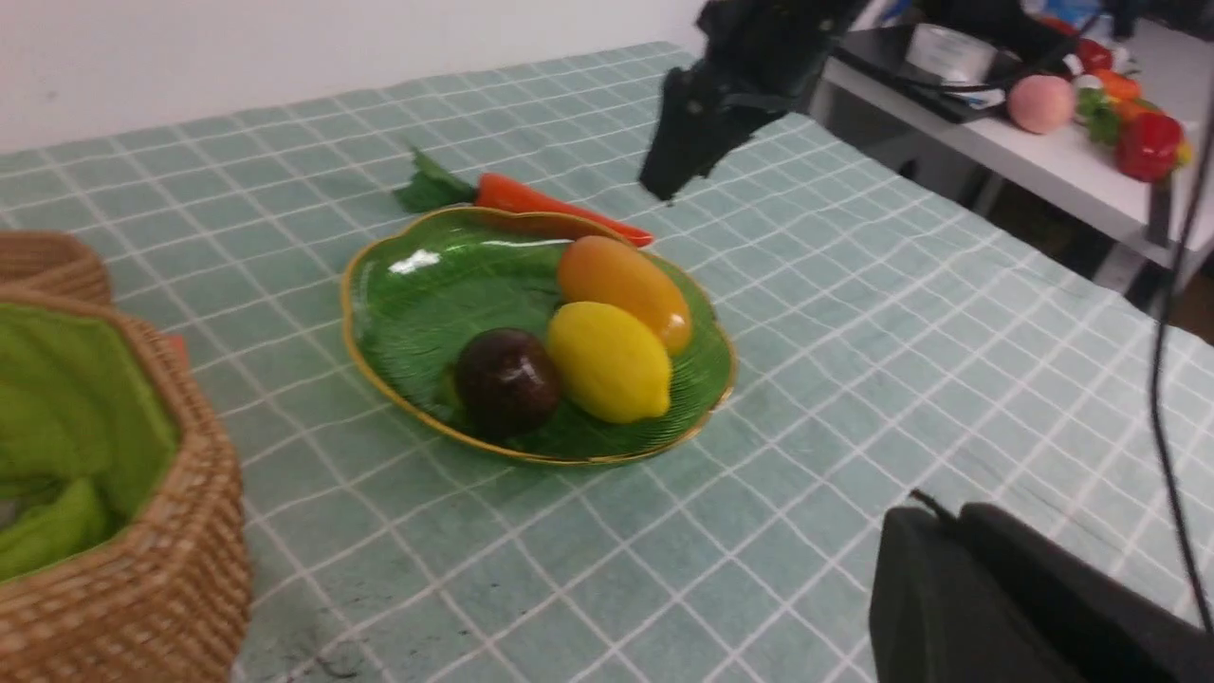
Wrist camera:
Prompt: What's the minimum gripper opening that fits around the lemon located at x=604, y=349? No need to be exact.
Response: It's about 70 mm across.

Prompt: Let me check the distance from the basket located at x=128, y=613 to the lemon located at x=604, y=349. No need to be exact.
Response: I get 283 mm.

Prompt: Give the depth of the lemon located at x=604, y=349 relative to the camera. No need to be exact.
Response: 500 mm from the camera.

